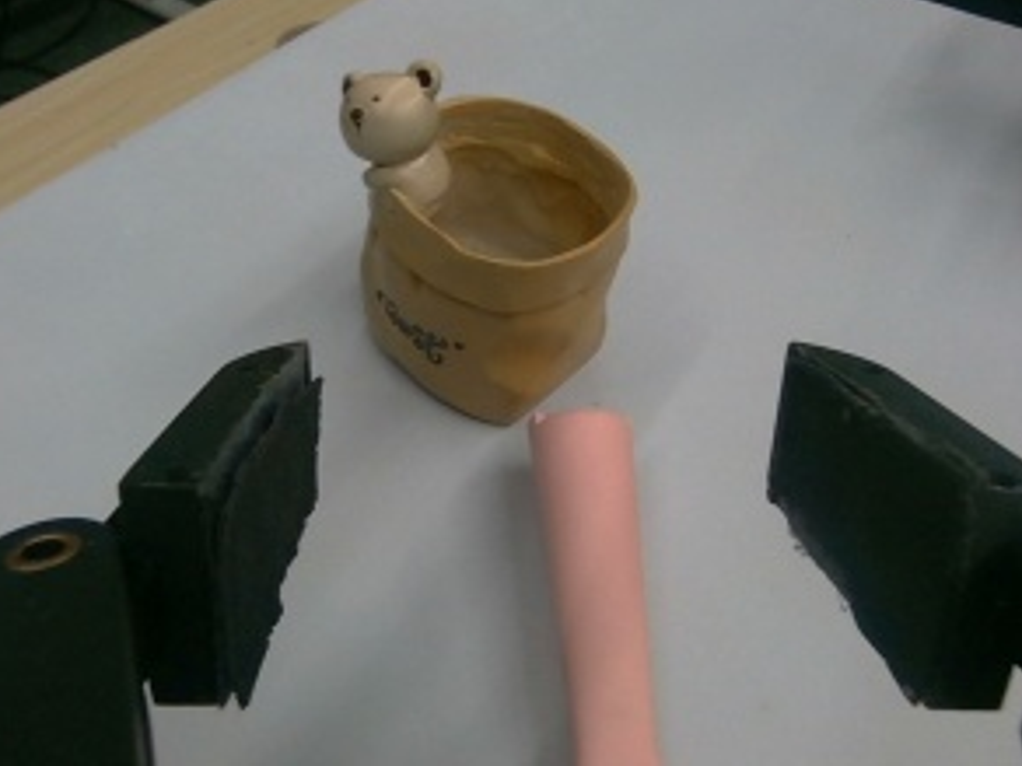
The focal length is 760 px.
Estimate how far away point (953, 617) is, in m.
0.070
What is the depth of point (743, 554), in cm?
23.4
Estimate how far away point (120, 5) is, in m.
1.708
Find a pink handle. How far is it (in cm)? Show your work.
Location: (579, 438)
Opposite edges: (554, 592), (641, 585)
Span in the image = √((641 - 554)² + (592 - 585)²) = 87 px
Physical span ≈ 2.3 cm
Distance = focal length · physical span / span in the image = 760 · 2.3 / 87 = 20.1 cm
